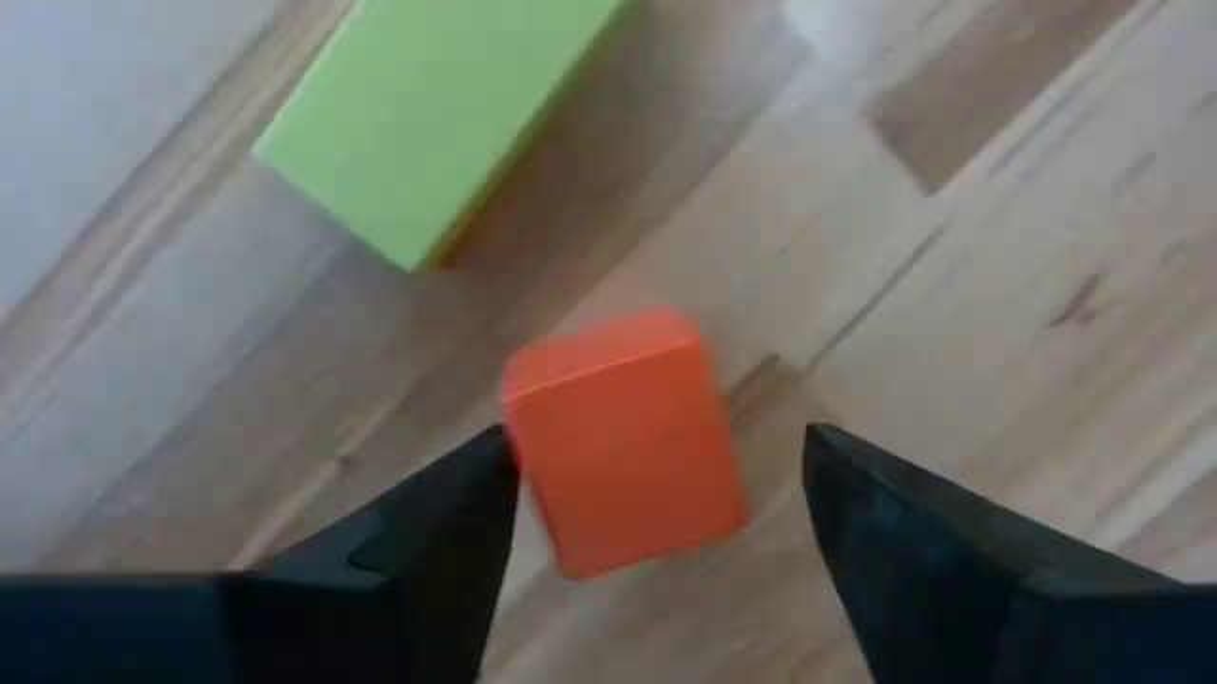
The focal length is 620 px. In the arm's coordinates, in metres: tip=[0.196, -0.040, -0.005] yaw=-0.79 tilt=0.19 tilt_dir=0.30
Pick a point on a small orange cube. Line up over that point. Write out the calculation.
Small orange cube: at (624, 441)
Where the gripper would land: (669, 454)
Error right in the image ≈ -0.010 m
Error up in the image ≈ 0.010 m
Image right, in the arm's axes = (cos(yaw), sin(yaw)) = (cos(-0.79), sin(-0.79)) = (0.704, -0.710)
Image up, in the arm's axes = (-sin(yaw), cos(yaw)) = (0.710, 0.704)
Move = error right × image right + error up × image up = -0.010 × (0.704, -0.710) + 0.010 × (0.710, 0.704) = (0.000, 0.014) m
Target = tip + move = (0.196, -0.040) + (0.000, 0.014) = (0.196, -0.026) m
Length of the move = √(0.000² + 0.014²) = 0.014 m
Already lined up (within 0.02 m)? 0.014 < 0.02, so yes
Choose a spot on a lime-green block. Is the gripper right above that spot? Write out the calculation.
Lime-green block: at (428, 105)
Where the gripper would land: (669, 454)
Error right in the image ≈ -0.037 m
Error up in the image ≈ 0.056 m
Image right, in the arm's axes = (cos(yaw), sin(yaw)) = (cos(-0.79), sin(-0.79)) = (0.704, -0.710)
Image up, in the arm's axes = (-sin(yaw), cos(yaw)) = (0.710, 0.704)
Move = error right × image right + error up × image up = -0.037 × (0.704, -0.710) + 0.056 × (0.710, 0.704) = (0.014, 0.066) m
Target = tip + move = (0.196, -0.040) + (0.014, 0.066) = (0.210, 0.026) m
Length of the move = √(0.014² + 0.066²) = 0.067 m
Lined up (within 0.02 m)? 0.067 ≥ 0.02, so no
